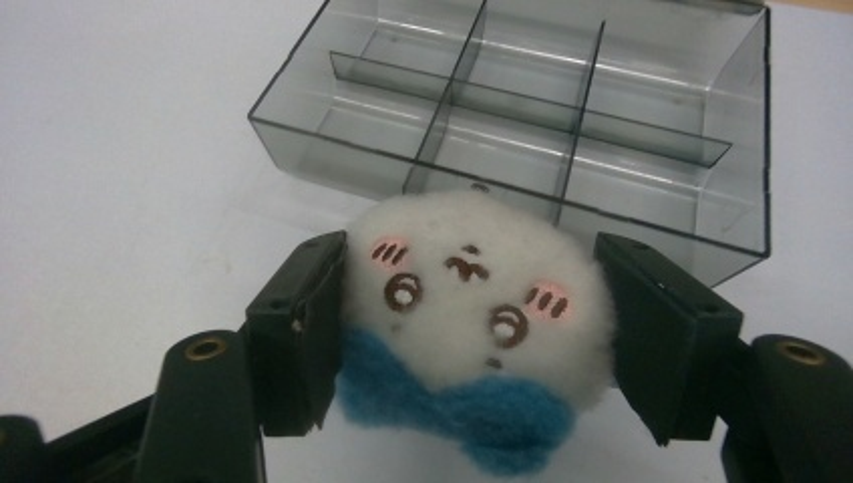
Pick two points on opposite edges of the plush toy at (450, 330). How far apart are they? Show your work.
Actual span: about 4.8 cm
Edges: (344, 324), (611, 340)
Span in pixels = sqrt((611 - 344)^2 + (340 - 324)^2) = 267 px
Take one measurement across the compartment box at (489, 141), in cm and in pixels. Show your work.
Actual span: about 18.4 cm
Edges: (264, 141), (767, 141)
Span in pixels = 767 - 264 = 503 px
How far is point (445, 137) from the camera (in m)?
0.209
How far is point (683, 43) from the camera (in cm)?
20.6
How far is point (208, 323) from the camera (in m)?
0.175
